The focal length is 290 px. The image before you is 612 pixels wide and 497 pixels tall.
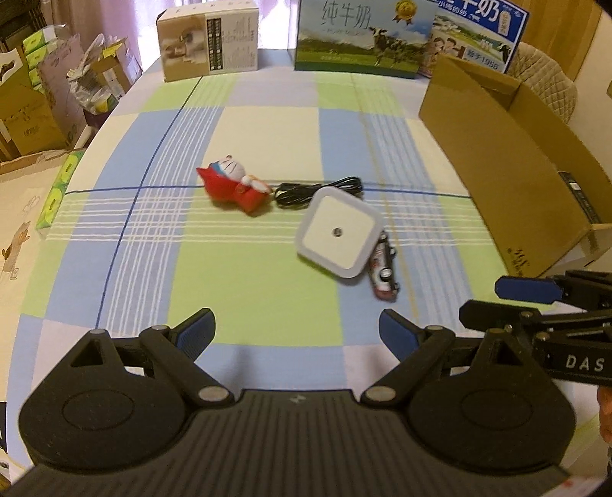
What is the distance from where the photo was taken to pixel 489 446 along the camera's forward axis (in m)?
0.036

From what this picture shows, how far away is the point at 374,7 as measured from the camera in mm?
369

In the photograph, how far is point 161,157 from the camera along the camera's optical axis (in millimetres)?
324

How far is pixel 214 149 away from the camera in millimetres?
336

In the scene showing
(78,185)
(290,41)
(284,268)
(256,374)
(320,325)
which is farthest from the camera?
(290,41)

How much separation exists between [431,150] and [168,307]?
39.3 centimetres

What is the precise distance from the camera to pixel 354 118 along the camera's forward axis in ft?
1.304

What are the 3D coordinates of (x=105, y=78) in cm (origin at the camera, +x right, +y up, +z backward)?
(-66.8, 57.3, -69.1)

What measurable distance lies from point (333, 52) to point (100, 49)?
0.891 m

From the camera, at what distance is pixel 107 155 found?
32.2 centimetres

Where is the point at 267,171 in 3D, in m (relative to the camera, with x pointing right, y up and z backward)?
(-0.036, 0.083, -0.321)

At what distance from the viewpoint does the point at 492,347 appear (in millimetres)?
73

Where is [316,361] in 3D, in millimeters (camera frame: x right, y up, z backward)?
(13, -91, -210)

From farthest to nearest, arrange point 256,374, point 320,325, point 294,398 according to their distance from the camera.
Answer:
point 320,325, point 256,374, point 294,398

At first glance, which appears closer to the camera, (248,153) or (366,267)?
(366,267)

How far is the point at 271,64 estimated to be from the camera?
0.486m

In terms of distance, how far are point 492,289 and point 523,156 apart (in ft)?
0.483

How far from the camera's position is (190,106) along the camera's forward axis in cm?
38.8

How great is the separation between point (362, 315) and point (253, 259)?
10.9cm

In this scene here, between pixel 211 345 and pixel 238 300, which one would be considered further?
pixel 238 300

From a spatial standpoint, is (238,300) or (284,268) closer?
(238,300)

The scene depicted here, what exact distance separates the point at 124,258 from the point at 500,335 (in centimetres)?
29.4

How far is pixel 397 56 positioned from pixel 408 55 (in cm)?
2.6
